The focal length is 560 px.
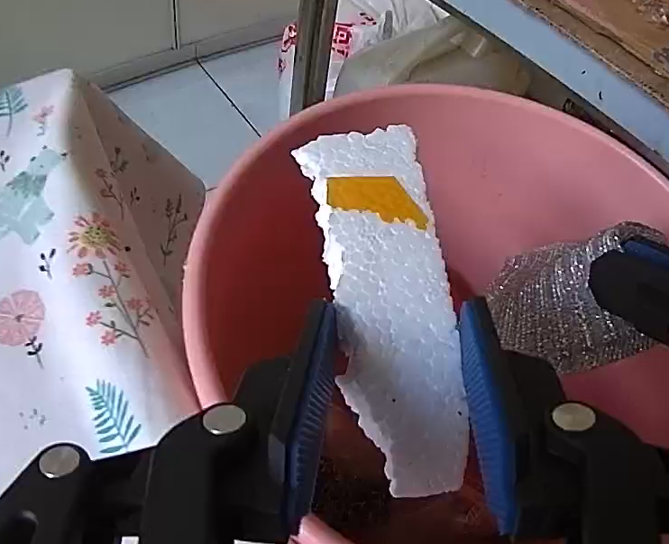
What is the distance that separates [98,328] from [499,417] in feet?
0.421

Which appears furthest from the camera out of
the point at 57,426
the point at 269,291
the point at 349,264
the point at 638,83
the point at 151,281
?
the point at 638,83

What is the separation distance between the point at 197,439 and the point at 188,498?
0.51 inches

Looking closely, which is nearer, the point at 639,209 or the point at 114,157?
the point at 639,209

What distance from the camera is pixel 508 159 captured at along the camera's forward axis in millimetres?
266

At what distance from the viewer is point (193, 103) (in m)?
0.956

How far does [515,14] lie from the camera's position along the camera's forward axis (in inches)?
11.94

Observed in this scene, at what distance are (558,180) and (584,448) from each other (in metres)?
0.217

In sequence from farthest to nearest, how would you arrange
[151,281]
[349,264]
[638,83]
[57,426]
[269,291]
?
[638,83] → [269,291] → [151,281] → [57,426] → [349,264]

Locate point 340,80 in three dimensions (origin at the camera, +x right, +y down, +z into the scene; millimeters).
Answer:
(4, -173, 486)

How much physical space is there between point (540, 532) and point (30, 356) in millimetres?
160

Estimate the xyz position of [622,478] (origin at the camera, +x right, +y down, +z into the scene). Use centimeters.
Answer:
(3.8, 3.0, 6.6)

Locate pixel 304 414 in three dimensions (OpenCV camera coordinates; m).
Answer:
(-0.005, 0.024, 0.092)

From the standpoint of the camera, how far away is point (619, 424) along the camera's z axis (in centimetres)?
7.7

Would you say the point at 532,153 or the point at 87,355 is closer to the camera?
the point at 87,355

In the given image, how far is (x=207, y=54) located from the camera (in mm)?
1002

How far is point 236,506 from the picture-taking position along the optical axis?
7.5 centimetres

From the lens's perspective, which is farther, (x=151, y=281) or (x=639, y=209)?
(x=639, y=209)

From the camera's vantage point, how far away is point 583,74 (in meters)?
0.286

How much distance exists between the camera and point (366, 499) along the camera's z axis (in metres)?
0.276

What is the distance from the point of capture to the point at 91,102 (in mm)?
237

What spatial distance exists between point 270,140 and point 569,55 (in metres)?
0.196

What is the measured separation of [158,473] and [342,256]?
7.4 centimetres
